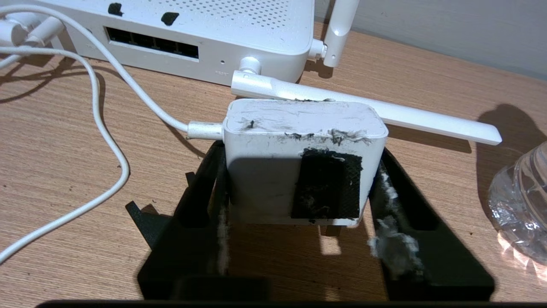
If you rotated the image a half turn, which side of the adapter would the flat antenna be on, right or left? Answer: left
Suppose the robot picks up the flat antenna, then the adapter. Which way does its hand move between the picks, left or right? Answer: left
Which of the adapter or the flat antenna could the wrist camera touch with a longer straight move? Answer: the flat antenna
A list sorted from nearest to farthest from the camera puts the flat antenna before the adapter. Is that order correct or wrong? Answer: wrong
